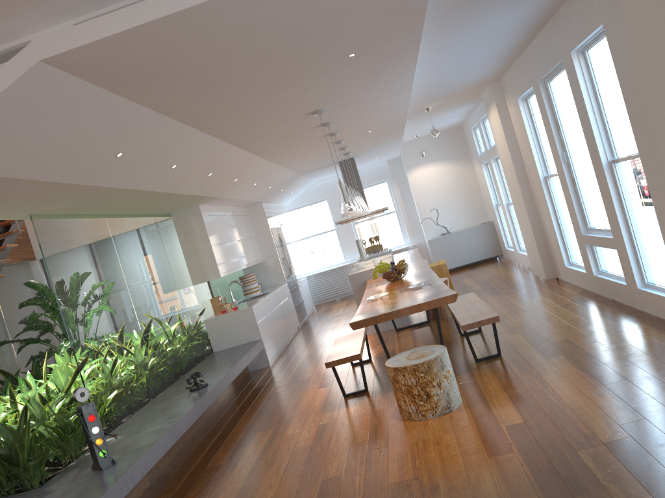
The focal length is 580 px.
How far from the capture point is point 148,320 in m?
6.02

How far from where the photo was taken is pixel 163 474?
451cm

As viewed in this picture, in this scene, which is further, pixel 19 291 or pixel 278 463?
pixel 19 291

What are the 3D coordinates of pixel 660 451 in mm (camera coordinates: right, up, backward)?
(1556, -962, -2731)

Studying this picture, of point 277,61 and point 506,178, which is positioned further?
point 506,178

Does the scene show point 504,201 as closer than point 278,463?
No

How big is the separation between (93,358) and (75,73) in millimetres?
2835

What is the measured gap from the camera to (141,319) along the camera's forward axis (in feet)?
19.3

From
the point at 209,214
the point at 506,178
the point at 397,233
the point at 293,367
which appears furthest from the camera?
the point at 397,233

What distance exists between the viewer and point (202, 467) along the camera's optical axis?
441 cm

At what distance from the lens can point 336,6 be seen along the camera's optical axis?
289 cm

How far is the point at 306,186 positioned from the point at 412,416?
8.10m

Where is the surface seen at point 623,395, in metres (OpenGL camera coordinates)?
(1.75, -0.88, -3.45)

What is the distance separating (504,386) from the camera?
4.21 metres

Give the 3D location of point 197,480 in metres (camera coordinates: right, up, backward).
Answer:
(-0.98, -1.68, -4.17)

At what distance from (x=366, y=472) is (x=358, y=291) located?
414 cm

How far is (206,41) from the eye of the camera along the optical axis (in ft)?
9.31

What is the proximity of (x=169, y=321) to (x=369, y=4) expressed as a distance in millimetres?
4572

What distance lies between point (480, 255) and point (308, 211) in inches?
150

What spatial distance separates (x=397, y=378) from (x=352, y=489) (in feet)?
3.16

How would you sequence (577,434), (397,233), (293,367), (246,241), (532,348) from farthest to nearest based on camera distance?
1. (397,233)
2. (246,241)
3. (293,367)
4. (532,348)
5. (577,434)

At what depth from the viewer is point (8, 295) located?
25.2 ft

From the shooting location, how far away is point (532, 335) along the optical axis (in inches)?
208
